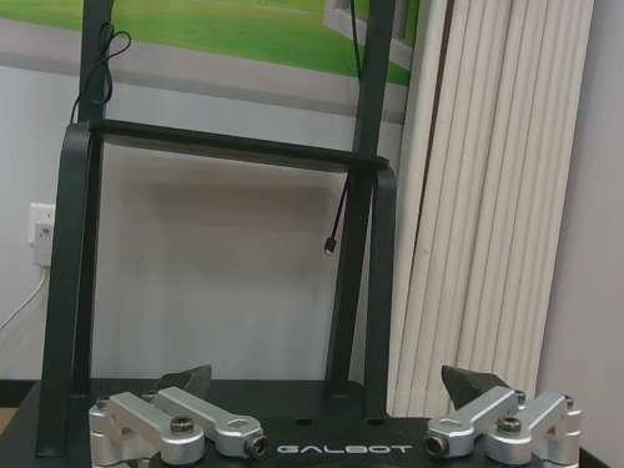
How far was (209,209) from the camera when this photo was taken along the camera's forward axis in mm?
1049

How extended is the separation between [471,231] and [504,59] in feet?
1.161

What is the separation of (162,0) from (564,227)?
985mm

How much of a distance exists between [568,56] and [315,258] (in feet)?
2.238

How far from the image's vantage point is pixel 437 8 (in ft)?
3.232

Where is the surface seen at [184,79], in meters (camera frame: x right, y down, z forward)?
(-0.263, -0.317, 1.015)

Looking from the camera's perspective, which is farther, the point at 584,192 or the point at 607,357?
the point at 584,192

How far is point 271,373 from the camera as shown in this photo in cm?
111.4

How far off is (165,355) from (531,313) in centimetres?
81.8

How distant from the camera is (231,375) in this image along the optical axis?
1092 mm

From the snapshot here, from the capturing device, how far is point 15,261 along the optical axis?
0.973m

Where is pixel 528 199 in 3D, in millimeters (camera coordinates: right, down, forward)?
(463, -74, 1057)

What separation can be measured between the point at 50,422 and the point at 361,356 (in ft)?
2.195

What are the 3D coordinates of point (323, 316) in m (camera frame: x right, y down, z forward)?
(0.027, 0.193, 1.133)

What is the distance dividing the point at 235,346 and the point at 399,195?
0.494 metres

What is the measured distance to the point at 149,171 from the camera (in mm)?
1013

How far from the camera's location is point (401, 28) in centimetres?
110.5

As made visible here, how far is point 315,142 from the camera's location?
3.571 ft

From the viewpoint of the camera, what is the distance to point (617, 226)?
97.9cm

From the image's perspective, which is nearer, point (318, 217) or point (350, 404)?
point (350, 404)
